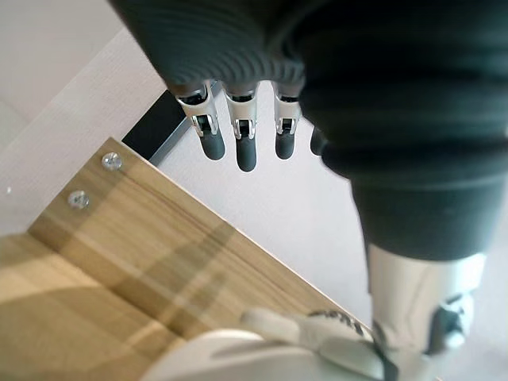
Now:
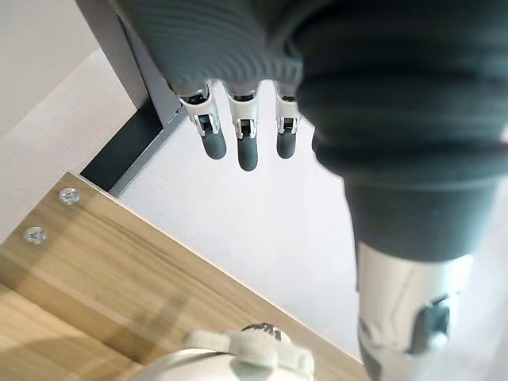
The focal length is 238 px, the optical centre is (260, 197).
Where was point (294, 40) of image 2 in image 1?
on the gripper
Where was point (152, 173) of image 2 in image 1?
[189, 146]
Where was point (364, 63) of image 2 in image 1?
on the gripper
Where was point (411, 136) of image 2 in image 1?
on the gripper
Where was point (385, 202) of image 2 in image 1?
on the gripper
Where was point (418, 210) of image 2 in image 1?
on the gripper
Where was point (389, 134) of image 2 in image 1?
on the gripper
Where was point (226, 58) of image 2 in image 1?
on the gripper
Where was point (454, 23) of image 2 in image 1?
on the gripper
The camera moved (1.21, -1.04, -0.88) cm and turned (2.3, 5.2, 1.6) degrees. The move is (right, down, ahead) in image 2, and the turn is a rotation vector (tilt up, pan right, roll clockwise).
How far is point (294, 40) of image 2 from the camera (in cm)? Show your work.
In image 1: it moves with the camera, so can't triangulate
Estimated depth ≈ 5.0 cm
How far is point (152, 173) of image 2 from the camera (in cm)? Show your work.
In image 1: (189, 146)
Lens distortion: small
With the camera's turn undone = (189, 146) rotated by (-2.3, -5.2, -1.6) degrees = (164, 157)
Shift in y = 157 - 173 = -16 px
Pixels from centre = 157 - 197 = -40 px
Depth = (focal length × move down - pixels from centre × move ahead) / shift = (238 × (-1.04) - (-40) × (-0.88)) / (-16) = (-247.52 - 35.2) / (-16) = -282.72 / (-16) = 17.7 cm
